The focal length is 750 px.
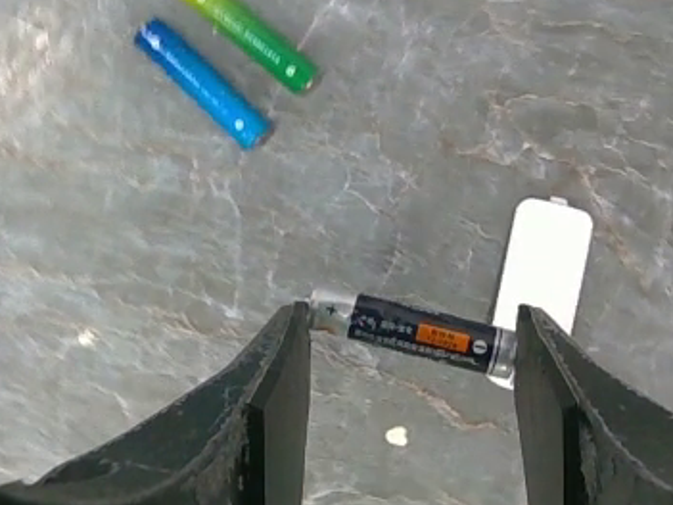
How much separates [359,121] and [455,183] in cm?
3.6

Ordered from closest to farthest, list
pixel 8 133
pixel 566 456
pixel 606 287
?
pixel 566 456
pixel 8 133
pixel 606 287

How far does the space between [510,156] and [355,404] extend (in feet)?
0.303

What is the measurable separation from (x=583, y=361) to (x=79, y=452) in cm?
16.9

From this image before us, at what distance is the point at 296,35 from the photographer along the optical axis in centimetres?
22.1

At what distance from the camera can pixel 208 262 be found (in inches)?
8.93

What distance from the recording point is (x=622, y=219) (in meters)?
0.242

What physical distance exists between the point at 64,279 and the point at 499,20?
0.150m

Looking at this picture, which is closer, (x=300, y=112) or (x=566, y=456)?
(x=566, y=456)

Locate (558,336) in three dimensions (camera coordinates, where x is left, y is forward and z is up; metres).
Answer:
(-0.036, 0.120, -0.014)

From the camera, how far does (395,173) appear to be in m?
0.230

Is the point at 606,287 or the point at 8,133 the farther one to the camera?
the point at 606,287

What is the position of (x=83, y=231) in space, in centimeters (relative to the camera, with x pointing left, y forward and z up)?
(7.1, 22.1, 0.6)

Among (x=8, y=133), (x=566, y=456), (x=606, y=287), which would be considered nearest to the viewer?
(x=566, y=456)

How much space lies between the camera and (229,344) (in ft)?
0.757

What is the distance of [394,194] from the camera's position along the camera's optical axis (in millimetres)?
231

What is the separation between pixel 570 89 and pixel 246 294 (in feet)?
0.397

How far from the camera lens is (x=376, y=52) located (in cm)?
22.5

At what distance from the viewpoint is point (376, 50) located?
225 mm

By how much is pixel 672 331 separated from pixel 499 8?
125 mm

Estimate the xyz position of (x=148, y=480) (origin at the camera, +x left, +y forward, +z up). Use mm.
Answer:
(17, 72, -21)

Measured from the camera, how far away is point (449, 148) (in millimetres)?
232
